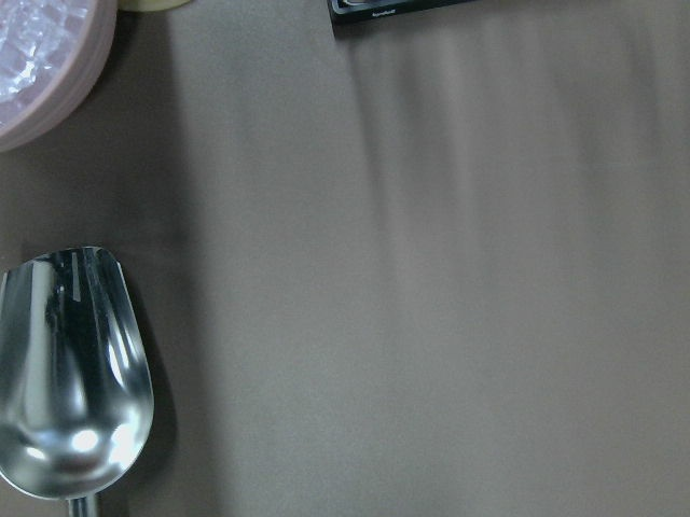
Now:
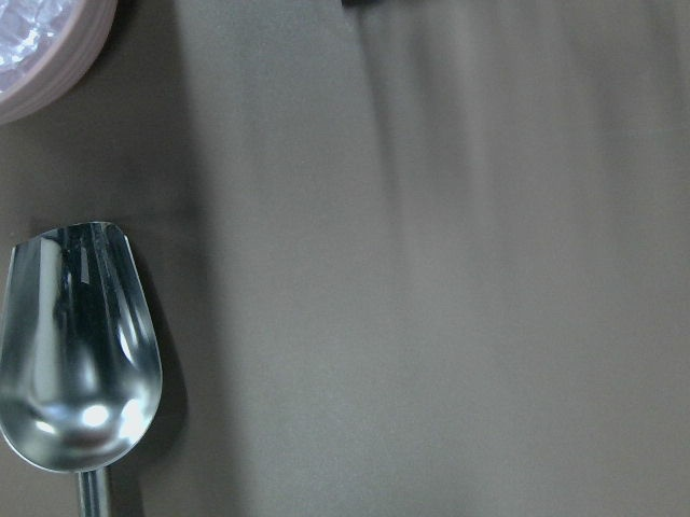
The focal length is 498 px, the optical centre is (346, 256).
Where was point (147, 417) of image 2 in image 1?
[138, 442]
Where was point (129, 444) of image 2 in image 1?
[120, 469]
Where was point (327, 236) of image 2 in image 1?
[317, 262]
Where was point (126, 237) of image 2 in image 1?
[117, 262]
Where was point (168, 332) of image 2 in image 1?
[159, 356]
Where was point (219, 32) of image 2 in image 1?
[213, 62]
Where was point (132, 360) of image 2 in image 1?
[122, 384]
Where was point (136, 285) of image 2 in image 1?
[127, 309]
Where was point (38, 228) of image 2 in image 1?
[30, 254]
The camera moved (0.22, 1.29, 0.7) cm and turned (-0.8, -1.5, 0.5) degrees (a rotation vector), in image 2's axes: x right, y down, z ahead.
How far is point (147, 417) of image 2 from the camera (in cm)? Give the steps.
Same point in image 1: (138, 442)
Lens distortion: small
With the camera's turn undone = (138, 442) rotated by (0.8, 1.5, -0.5) degrees = (156, 434)
Shift in y = 434 - 417 = 17 px
Pixels from centre = 434 - 256 = 178 px
Depth = (focal length * move down - pixels from centre * move ahead) / shift = (498 * 1.29 - 178 * 0.7) / 17 = (642.42 - 124.6) / 17 = 517.82 / 17 = 30.5 cm
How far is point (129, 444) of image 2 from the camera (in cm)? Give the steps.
Same point in image 1: (120, 469)
Lens distortion: small
With the camera's turn undone = (120, 469) rotated by (0.8, 1.5, -0.5) degrees = (139, 460)
Shift in y = 460 - 444 = 16 px
Pixels from centre = 460 - 256 = 204 px
Depth = (focal length * move down - pixels from centre * move ahead) / shift = (498 * 1.29 - 204 * 0.7) / 16 = (642.42 - 142.8) / 16 = 499.62 / 16 = 31.2 cm
